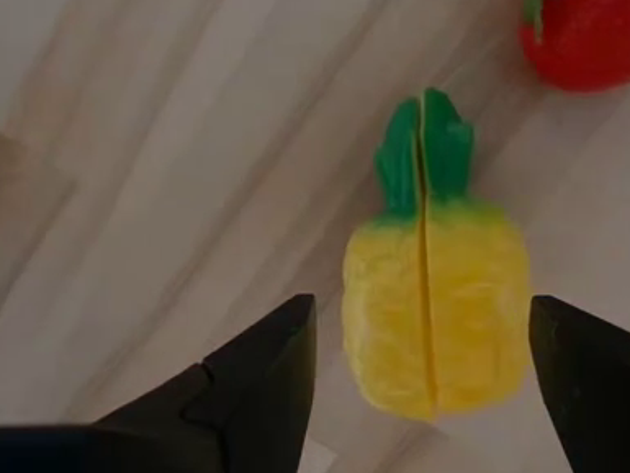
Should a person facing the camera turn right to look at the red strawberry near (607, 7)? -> no
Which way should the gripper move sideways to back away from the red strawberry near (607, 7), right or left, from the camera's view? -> left
